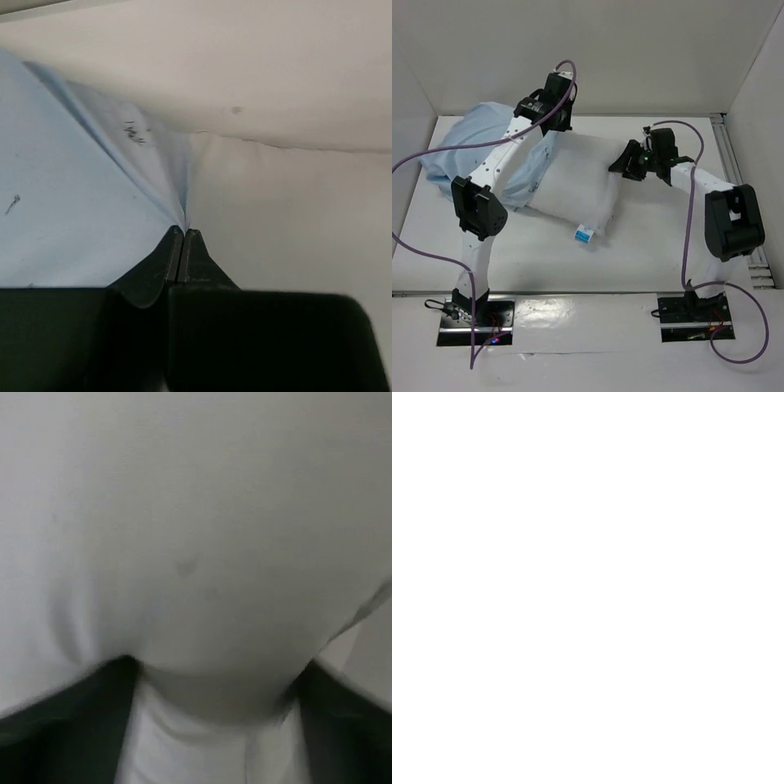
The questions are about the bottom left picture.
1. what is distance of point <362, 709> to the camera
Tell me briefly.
Point <362, 709> has a depth from the camera of 8.7 cm.
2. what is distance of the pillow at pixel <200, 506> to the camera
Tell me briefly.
The pillow at pixel <200, 506> has a depth from the camera of 12.6 cm.
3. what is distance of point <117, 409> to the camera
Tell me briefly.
Point <117, 409> has a depth from the camera of 13.1 cm.
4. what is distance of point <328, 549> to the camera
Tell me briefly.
Point <328, 549> has a depth from the camera of 13.0 cm.
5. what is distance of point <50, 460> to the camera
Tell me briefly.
Point <50, 460> has a depth from the camera of 14.2 cm.
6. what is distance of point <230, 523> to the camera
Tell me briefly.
Point <230, 523> has a depth from the camera of 12.5 cm.
